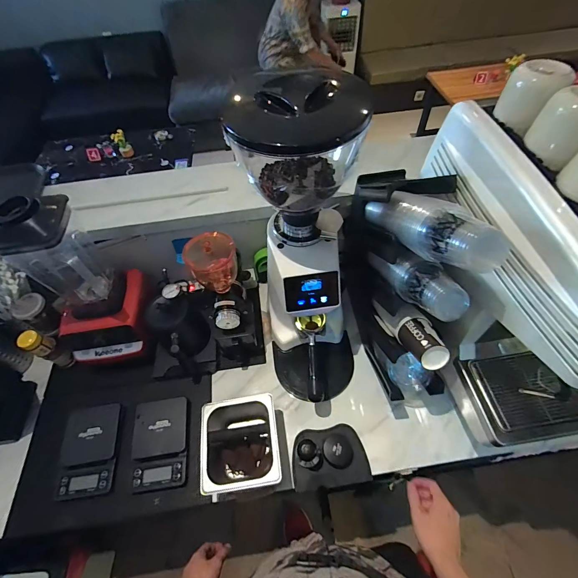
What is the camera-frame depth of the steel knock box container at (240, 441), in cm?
70.1
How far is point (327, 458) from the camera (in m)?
0.66
